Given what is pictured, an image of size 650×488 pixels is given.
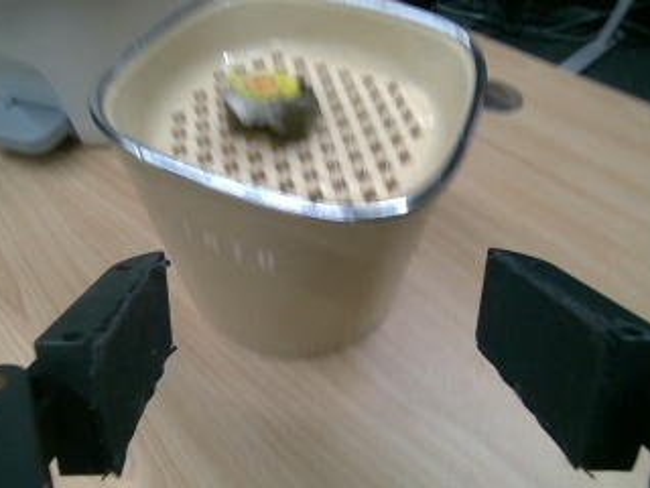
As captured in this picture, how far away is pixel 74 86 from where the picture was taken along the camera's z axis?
27.8 cm

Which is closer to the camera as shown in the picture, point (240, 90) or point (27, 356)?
point (240, 90)

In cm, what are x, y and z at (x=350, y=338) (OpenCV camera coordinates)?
(1.3, 5.1, 23.8)

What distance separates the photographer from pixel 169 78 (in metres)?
0.197

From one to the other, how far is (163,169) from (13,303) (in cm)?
17.6

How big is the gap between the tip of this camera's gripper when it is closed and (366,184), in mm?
69

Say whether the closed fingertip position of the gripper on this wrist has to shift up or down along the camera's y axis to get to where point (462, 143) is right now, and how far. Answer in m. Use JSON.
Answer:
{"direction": "up", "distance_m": 0.044}

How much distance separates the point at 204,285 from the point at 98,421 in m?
0.140

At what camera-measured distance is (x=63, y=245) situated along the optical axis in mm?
270

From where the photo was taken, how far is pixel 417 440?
0.721 ft

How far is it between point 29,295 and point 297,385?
0.167 m

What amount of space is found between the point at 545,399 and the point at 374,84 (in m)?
0.170

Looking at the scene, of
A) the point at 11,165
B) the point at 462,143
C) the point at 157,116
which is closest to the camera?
the point at 462,143

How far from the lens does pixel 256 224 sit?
14.3cm

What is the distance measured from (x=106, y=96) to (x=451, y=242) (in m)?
0.221

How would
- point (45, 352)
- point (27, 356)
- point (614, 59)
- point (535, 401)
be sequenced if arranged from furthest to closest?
point (614, 59) → point (27, 356) → point (535, 401) → point (45, 352)

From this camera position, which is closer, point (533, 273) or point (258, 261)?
point (533, 273)

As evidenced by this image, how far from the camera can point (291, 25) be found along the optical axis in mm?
227

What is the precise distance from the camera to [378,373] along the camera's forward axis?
238 millimetres

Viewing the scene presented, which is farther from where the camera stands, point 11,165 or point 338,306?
point 11,165

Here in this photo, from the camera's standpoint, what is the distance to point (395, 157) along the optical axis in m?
0.182

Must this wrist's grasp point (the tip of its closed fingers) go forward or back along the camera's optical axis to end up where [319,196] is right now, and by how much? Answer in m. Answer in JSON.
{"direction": "forward", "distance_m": 0.055}

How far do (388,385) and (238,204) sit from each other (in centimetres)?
14.4

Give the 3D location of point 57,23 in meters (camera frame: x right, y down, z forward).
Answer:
(-0.157, -0.130, 0.244)

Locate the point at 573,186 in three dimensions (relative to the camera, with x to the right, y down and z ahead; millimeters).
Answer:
(181, -42, 339)

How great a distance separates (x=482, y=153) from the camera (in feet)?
1.162

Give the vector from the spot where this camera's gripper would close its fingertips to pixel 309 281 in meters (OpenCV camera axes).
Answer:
(-0.005, 0.006, 0.060)
